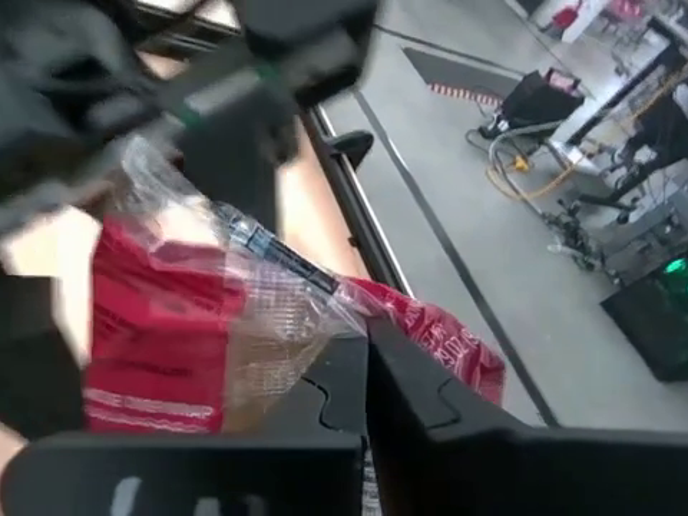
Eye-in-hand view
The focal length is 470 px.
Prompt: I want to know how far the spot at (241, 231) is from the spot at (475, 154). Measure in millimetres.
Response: 2962 millimetres

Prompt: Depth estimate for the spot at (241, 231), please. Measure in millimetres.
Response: 109 millimetres

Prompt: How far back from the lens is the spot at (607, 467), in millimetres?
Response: 35 millimetres

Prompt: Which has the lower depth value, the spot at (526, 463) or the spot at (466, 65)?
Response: the spot at (526, 463)

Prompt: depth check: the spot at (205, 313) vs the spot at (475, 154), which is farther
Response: the spot at (475, 154)

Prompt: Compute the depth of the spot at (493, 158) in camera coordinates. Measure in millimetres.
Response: 2939 millimetres

